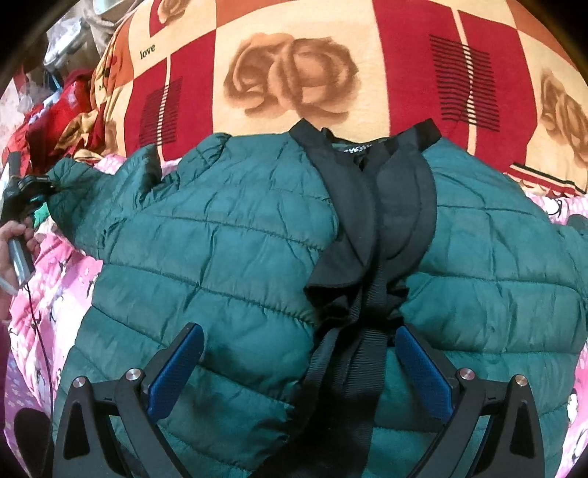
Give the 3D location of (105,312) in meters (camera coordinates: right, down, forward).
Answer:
(-0.162, 0.044, 0.138)

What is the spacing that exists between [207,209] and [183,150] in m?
0.249

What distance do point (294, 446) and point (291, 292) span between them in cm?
8.8

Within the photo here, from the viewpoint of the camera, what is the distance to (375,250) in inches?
5.26

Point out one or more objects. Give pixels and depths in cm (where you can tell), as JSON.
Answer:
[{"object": "pink sheet", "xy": [55, 280]}, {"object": "dark green quilted jacket", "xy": [227, 257], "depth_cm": 14.9}, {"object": "rose-patterned blanket", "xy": [294, 74], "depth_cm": 23.3}]

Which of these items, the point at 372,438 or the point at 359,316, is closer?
the point at 372,438

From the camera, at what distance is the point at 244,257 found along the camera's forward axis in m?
0.147

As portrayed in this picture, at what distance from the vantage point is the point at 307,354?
0.115m

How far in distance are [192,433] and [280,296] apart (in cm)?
9.9

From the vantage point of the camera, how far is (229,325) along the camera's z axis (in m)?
0.123

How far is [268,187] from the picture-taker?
0.611 feet

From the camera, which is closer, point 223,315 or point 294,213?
point 223,315

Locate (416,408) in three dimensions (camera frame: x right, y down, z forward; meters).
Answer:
(0.062, 0.077, 0.087)

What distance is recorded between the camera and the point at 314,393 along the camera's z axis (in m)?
0.095

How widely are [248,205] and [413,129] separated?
7.17 inches

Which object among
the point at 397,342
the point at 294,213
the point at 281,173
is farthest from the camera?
the point at 281,173

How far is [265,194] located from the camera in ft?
0.594

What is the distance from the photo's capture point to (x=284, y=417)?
9.5cm
